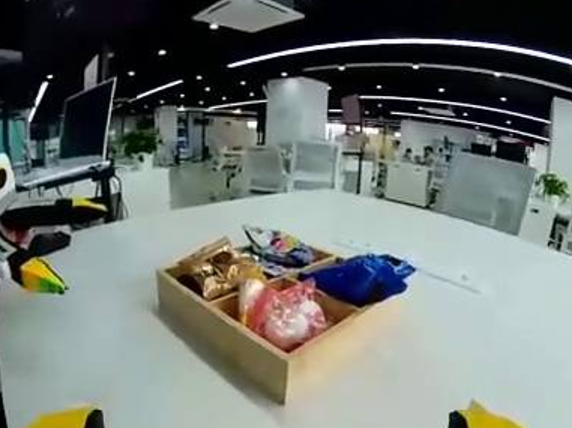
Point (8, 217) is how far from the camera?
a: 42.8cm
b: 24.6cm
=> b: 24.6cm
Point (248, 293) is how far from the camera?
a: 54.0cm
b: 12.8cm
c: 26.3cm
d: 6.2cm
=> c: 26.3cm
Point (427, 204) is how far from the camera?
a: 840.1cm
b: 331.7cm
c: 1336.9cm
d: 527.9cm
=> d: 527.9cm
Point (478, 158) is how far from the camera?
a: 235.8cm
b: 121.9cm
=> b: 121.9cm
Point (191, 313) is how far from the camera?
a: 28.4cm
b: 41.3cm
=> a: 28.4cm
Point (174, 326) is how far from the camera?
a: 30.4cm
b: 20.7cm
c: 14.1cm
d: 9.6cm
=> a: 30.4cm
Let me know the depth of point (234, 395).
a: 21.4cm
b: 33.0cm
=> a: 21.4cm
